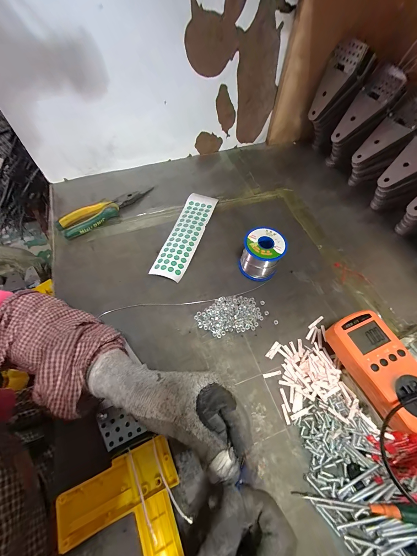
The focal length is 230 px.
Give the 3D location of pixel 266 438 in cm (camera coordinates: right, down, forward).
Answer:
(7.0, 19.6, 27.7)

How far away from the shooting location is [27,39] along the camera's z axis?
13.09 inches

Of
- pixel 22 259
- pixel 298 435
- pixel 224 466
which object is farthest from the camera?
pixel 22 259

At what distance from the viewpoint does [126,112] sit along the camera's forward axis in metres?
0.547

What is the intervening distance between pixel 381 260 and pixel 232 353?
33.6 centimetres

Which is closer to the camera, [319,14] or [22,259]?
[319,14]

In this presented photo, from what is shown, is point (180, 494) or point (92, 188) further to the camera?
point (92, 188)

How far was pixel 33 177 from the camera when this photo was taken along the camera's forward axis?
0.482 m

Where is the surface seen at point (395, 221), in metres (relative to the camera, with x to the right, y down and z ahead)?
(0.380, -0.115, 0.461)

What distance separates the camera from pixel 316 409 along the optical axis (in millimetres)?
290

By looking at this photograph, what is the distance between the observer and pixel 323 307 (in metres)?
0.366

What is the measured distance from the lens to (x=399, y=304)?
380 mm

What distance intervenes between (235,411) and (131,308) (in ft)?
0.712

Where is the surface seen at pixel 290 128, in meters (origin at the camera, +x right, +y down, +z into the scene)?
(0.205, -0.376, 0.571)

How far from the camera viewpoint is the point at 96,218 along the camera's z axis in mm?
425

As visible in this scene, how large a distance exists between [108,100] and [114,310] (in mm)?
432

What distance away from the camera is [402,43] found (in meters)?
0.435

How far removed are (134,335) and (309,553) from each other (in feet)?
1.003

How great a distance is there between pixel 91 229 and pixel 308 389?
441 millimetres

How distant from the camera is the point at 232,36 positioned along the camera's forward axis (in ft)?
1.329

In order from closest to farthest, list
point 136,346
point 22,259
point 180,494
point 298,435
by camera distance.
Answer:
point 180,494, point 298,435, point 136,346, point 22,259

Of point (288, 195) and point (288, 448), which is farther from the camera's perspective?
point (288, 195)

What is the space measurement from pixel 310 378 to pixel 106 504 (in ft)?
0.887
